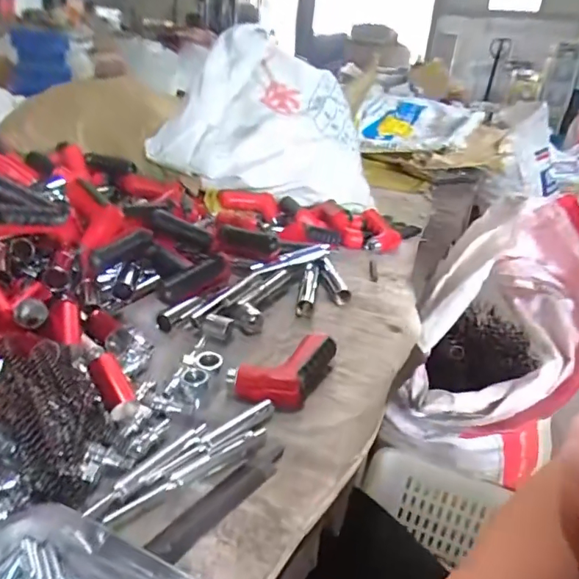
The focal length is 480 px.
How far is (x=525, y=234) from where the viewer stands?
33.07 inches

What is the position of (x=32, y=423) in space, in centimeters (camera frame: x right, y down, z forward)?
(-21.3, 11.1, 39.8)

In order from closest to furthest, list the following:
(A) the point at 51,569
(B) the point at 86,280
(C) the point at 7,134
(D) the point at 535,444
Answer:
(A) the point at 51,569 → (B) the point at 86,280 → (D) the point at 535,444 → (C) the point at 7,134

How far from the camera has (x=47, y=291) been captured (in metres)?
0.573

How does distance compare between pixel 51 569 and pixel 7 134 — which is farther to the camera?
pixel 7 134

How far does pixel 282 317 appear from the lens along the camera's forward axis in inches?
27.25

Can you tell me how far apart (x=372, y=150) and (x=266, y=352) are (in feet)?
4.286

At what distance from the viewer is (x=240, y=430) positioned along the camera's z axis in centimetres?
45.8

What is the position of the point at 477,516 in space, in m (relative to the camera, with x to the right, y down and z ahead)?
(0.336, 0.405, 0.853)

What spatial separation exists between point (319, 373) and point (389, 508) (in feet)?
1.686

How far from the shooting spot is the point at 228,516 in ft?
1.272

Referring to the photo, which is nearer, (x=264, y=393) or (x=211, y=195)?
(x=264, y=393)

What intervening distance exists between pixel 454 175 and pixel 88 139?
1.064 meters

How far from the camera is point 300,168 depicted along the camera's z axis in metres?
1.115

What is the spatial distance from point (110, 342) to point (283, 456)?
0.246 metres

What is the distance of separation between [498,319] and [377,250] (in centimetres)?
34.0

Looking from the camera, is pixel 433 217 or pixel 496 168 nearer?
pixel 433 217

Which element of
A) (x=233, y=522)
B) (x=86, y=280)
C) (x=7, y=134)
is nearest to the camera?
(x=233, y=522)

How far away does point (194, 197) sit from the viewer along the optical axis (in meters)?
1.082

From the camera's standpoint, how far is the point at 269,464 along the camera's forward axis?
43.7cm

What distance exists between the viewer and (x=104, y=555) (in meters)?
0.327

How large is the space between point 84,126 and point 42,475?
3.012 feet

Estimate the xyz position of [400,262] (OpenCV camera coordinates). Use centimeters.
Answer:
(20.4, -4.9, 88.2)
